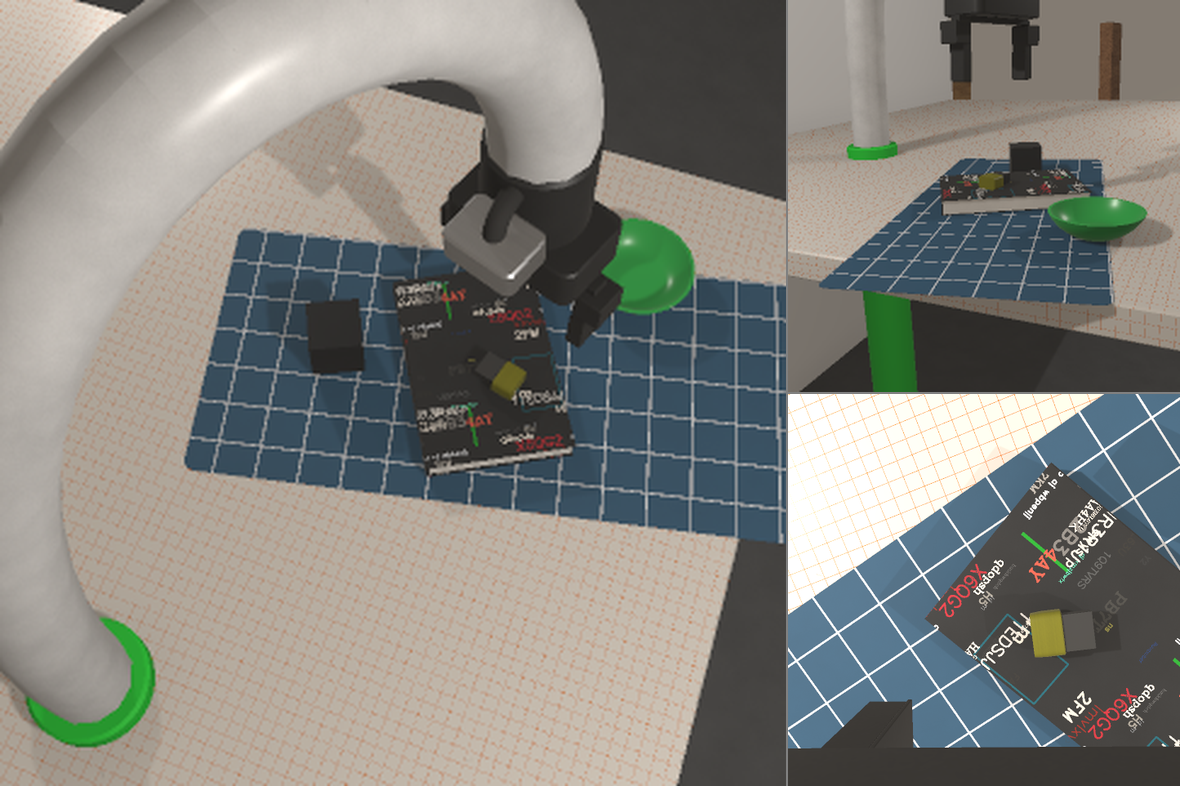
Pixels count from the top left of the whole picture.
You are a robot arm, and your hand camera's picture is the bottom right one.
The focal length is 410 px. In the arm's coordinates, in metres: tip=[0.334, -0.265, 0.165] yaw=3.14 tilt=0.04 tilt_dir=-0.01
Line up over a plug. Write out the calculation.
Plug: at (1061, 632)
Where the gripper would land: (1053, 646)
Gap right in the picture ≈ 0.005 m
Gap up in the picture ≈ 0.008 m
Picture right, in the arm's axes = (cos(yaw), sin(yaw)) = (cos(3.14), sin(3.14)) = (-1.000, 0.002)
Picture up, in the arm's axes = (-sin(yaw), cos(yaw)) = (-0.002, -1.000)
Move = gap right × picture right + gap up × picture up = 0.005 × (-1.000, 0.002) + 0.008 × (-0.002, -1.000) = (-0.005, -0.008) m
New position = tip + move = (0.334, -0.265) + (-0.005, -0.008) = (0.329, -0.273) m
Length of the move = √((-0.005)² + (-0.008)²) = 0.009 m
Lined up already (within 0.02 m)? 0.009 < 0.02, so yes
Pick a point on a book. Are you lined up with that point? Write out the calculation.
Book: at (1134, 618)
Where the gripper would land: (1053, 646)
Gap right in the picture ≈ 0.049 m
Gap up in the picture ≈ 0.013 m
Picture right, in the arm's axes = (cos(yaw), sin(yaw)) = (cos(3.14), sin(3.14)) = (-1.000, 0.002)
Picture up, in the arm's axes = (-sin(yaw), cos(yaw)) = (-0.002, -1.000)
Move = gap right × picture right + gap up × picture up = 0.049 × (-1.000, 0.002) + 0.013 × (-0.002, -1.000) = (-0.049, -0.013) m
New position = tip + move = (0.334, -0.265) + (-0.049, -0.013) = (0.285, -0.278) m
Length of the move = √((-0.049)² + (-0.013)²) = 0.051 m
Lined up (within 0.02 m)? 0.051 ≥ 0.02, so no
